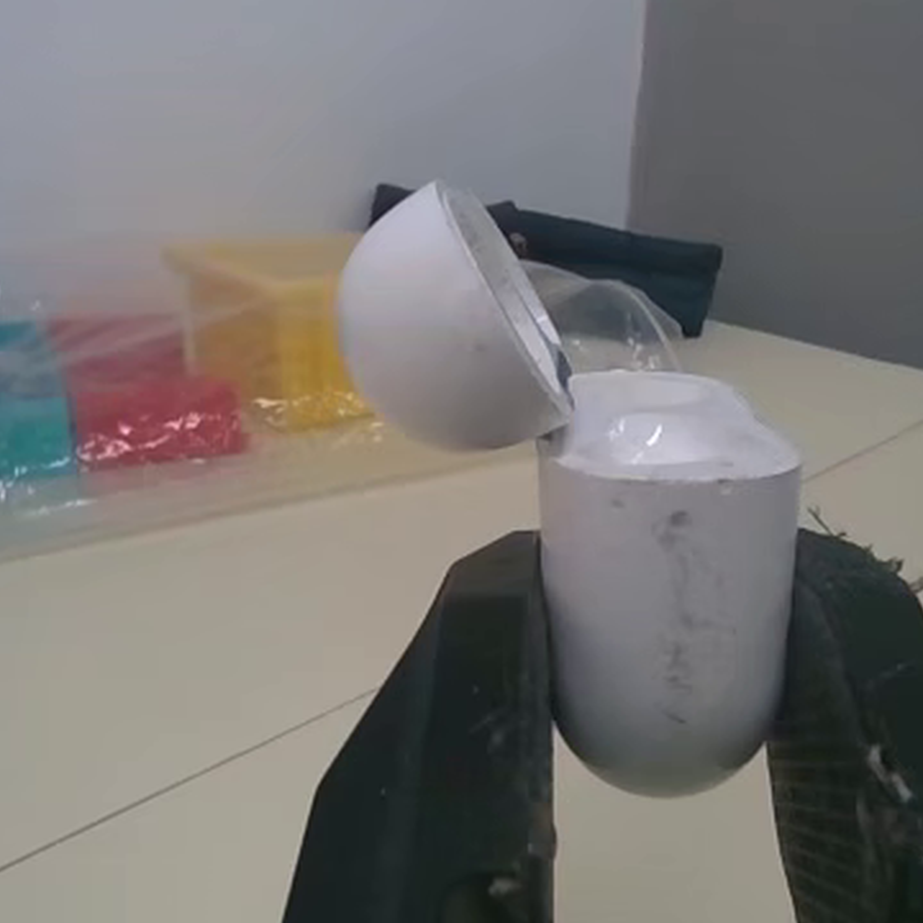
Set the gripper width for the lid at 452,347: how wide is it in centimeters? Number only.
1.6
How far away does the yellow box at 298,373 sit from the point where this was shot in centimeters? Number only.
47.3
What distance separates the lid at 452,347 from the camera in centimeters? Number only.
7.3
